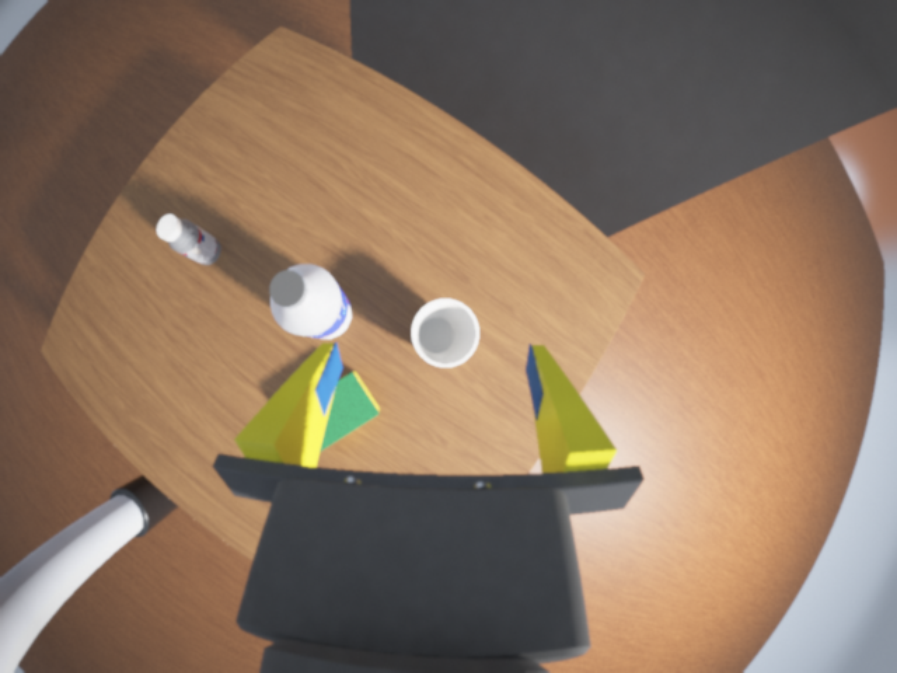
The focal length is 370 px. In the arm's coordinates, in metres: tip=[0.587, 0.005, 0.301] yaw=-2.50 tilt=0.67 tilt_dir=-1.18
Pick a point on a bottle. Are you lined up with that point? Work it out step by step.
Bottle: pixel (314, 304)
Where the gripper would land if it went straight down: (397, 350)
Error right in the picture ≈ -0.082 m
Error up in the picture ≈ 0.040 m
Picture right, in the arm's axes = (cos(yaw), sin(yaw)) = (cos(-2.50), sin(-2.50)) = (-0.801, -0.598)
Picture up, in the arm's axes = (-sin(yaw), cos(yaw)) = (0.598, -0.801)
Move = error right · picture right + error up · picture up = -0.082 · (-0.801, -0.598) + 0.040 · (0.598, -0.801) = (0.090, 0.017) m
Goal = tip + move = (0.587, 0.005) + (0.090, 0.017) = (0.677, 0.022) m
Length of the move = √(0.090² + 0.017²) = 0.092 m
Lined up (within 0.02 m)? 0.092 ≥ 0.02, so no
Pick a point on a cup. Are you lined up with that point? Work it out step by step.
Cup: pixel (444, 332)
Where the gripper would land if it went straight down: (397, 350)
Error right in the picture ≈ 0.065 m
Error up in the picture ≈ 0.025 m
Picture right, in the arm's axes = (cos(yaw), sin(yaw)) = (cos(-2.50), sin(-2.50)) = (-0.801, -0.598)
Picture up, in the arm's axes = (-sin(yaw), cos(yaw)) = (0.598, -0.801)
Move = error right · picture right + error up · picture up = 0.065 · (-0.801, -0.598) + 0.025 · (0.598, -0.801) = (-0.037, -0.059) m
Goal = tip + move = (0.587, 0.005) + (-0.037, -0.059) = (0.550, -0.054) m
Length of the move = √((-0.037)² + (-0.059)²) = 0.070 m
Lined up (within 0.02 m)? 0.070 ≥ 0.02, so no
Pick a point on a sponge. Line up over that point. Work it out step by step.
Sponge: pixel (348, 410)
Where the gripper would land if it went straight down: (397, 350)
Error right in the picture ≈ -0.065 m
Error up in the picture ≈ -0.077 m
Picture right, in the arm's axes = (cos(yaw), sin(yaw)) = (cos(-2.50), sin(-2.50)) = (-0.801, -0.598)
Picture up, in the arm's axes = (-sin(yaw), cos(yaw)) = (0.598, -0.801)
Move = error right · picture right + error up · picture up = -0.065 · (-0.801, -0.598) + (-0.077) · (0.598, -0.801) = (0.006, 0.101) m
Goal = tip + move = (0.587, 0.005) + (0.006, 0.101) = (0.593, 0.106) m
Length of the move = √(0.006² + 0.101²) = 0.101 m
Lined up before the move (within 0.02 m)? 0.101 ≥ 0.02, so no
